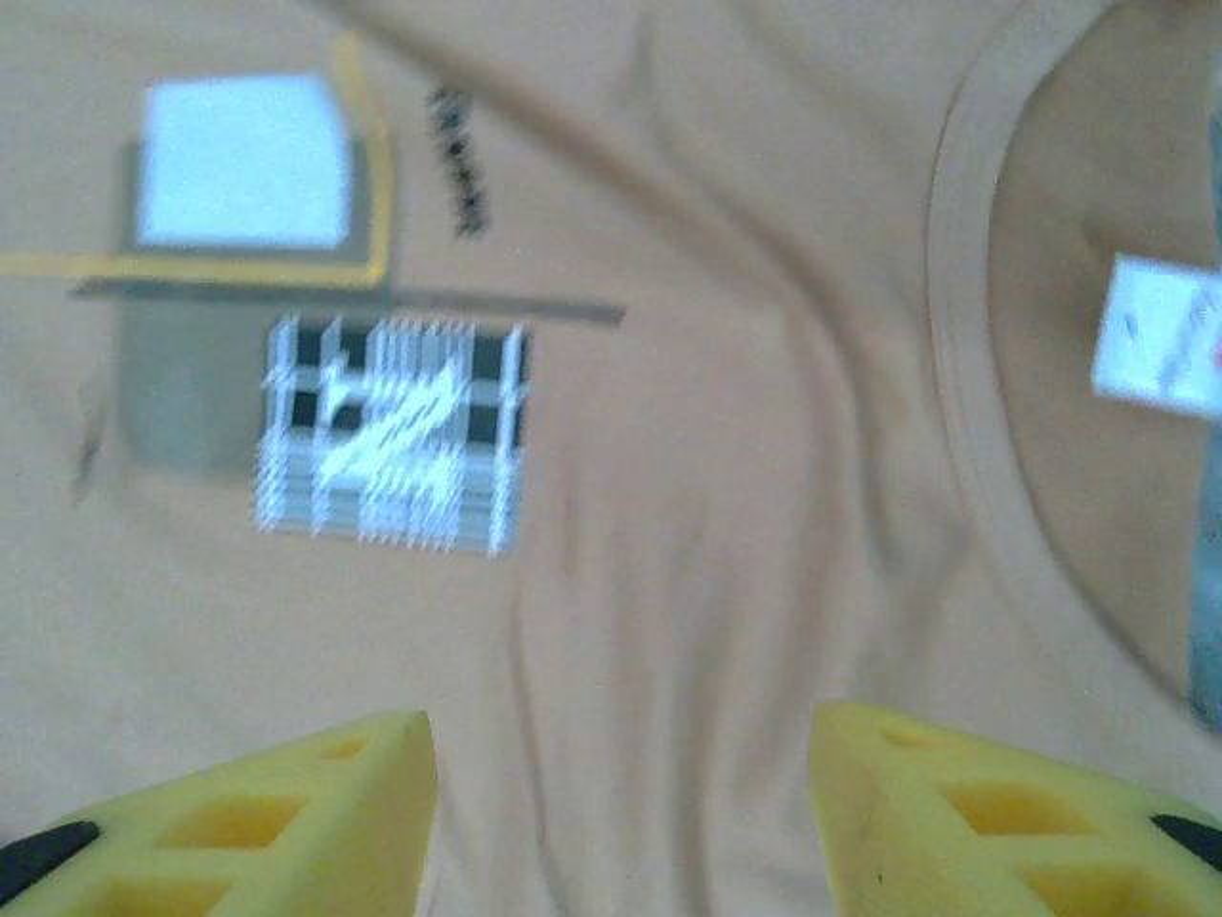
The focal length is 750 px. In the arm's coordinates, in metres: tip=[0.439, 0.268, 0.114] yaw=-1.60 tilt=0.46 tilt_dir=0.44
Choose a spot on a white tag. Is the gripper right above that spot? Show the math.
White tag: at (1159, 335)
Where the gripper would land: (702, 590)
Gap right in the picture ~ 0.093 m
Gap up in the picture ~ 0.057 m
Picture right, in the arm's axes = (cos(yaw), sin(yaw)) = (cos(-1.60), sin(-1.60)) = (-0.029, -1.000)
Picture up, in the arm's axes = (-sin(yaw), cos(yaw)) = (1.000, -0.029)
Move = gap right * picture right + gap up * picture up = 0.093 * (-0.029, -1.000) + 0.057 * (1.000, -0.029) = (0.054, -0.095) m
New position = tip + move = (0.439, 0.268) + (0.054, -0.095) = (0.493, 0.173) m
Length of the move = sqrt(0.054**2 + (-0.095)**2) = 0.109 m
Lined up (within 0.02 m)? 0.109 >= 0.02, so no
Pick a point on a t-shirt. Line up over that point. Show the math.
T-shirt: at (829, 469)
Where the gripper would land: (702, 590)
Gap right in the picture ~ 0.030 m
Gap up in the picture ~ 0.030 m
Picture right, in the arm's axes = (cos(yaw), sin(yaw)) = (cos(-1.60), sin(-1.60)) = (-0.029, -1.000)
Picture up, in the arm's axes = (-sin(yaw), cos(yaw)) = (1.000, -0.029)
Move = gap right * picture right + gap up * picture up = 0.030 * (-0.029, -1.000) + 0.030 * (1.000, -0.029) = (0.029, -0.031) m
New position = tip + move = (0.439, 0.268) + (0.029, -0.031) = (0.468, 0.237) m
Length of the move = sqrt(0.029**2 + (-0.031)**2) = 0.042 m
Lined up to begin with (within 0.02 m)? 0.042 >= 0.02, so no
